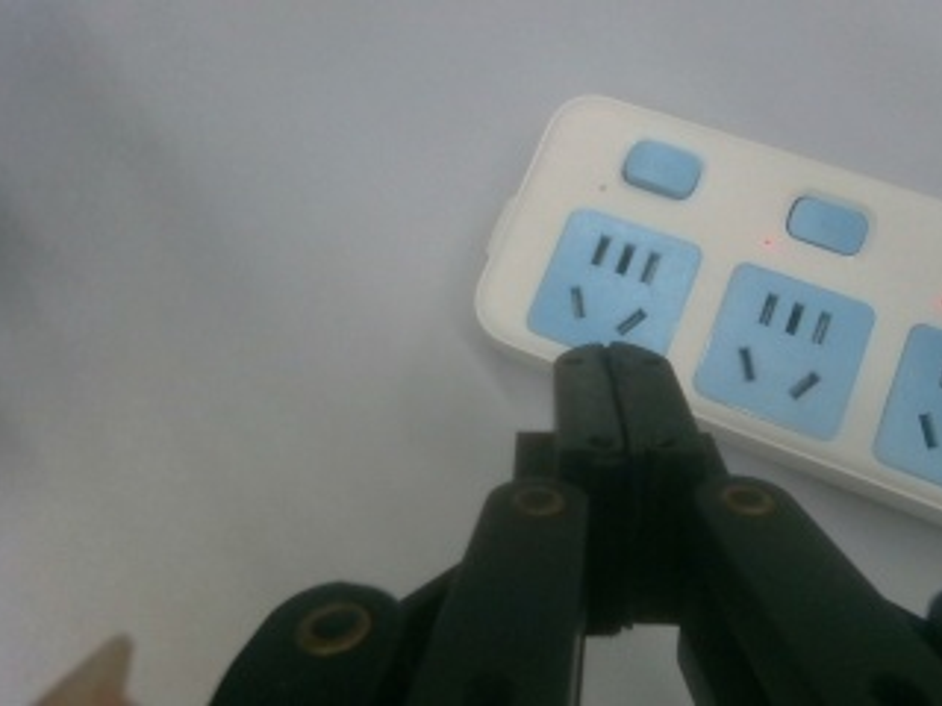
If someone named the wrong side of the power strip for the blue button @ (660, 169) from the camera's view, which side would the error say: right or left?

Right.

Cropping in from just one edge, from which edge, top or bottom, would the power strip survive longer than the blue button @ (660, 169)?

Top.

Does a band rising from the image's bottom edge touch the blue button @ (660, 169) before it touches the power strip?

No.

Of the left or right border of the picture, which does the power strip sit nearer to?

Right.

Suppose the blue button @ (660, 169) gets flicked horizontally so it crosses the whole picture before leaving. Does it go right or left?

Left.

